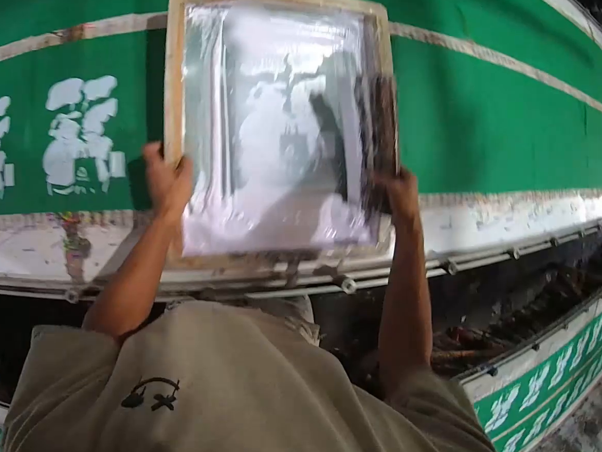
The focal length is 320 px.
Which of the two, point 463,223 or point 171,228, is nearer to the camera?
point 171,228

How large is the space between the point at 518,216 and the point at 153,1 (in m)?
1.162

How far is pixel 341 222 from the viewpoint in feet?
2.200

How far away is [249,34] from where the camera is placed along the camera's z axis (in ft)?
1.759

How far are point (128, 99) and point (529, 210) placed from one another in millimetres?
1193

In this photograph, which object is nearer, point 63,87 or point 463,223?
point 63,87

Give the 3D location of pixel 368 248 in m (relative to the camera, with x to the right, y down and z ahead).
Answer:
(0.145, 0.048, 0.669)

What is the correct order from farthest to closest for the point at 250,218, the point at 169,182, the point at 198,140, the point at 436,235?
the point at 436,235
the point at 250,218
the point at 198,140
the point at 169,182

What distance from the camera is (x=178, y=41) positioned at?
18.34 inches

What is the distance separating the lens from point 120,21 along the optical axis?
1.654ft

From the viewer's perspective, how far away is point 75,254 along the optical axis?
1.804 ft

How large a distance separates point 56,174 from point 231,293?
0.455 metres

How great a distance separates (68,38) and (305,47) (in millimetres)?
545

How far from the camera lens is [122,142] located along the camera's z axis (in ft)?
1.804

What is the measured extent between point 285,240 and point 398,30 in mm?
587

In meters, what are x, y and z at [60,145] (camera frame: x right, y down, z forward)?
(-0.495, -0.167, 0.505)

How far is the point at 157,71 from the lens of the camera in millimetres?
550

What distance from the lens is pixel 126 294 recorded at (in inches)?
15.45

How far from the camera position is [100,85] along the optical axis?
20.39 inches

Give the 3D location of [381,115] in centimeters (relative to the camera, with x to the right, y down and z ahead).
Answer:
(14.8, -18.9, 52.4)

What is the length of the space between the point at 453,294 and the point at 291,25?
168.2 cm

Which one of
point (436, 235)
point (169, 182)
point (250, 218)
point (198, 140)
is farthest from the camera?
point (436, 235)

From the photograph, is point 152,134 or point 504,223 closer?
point 152,134
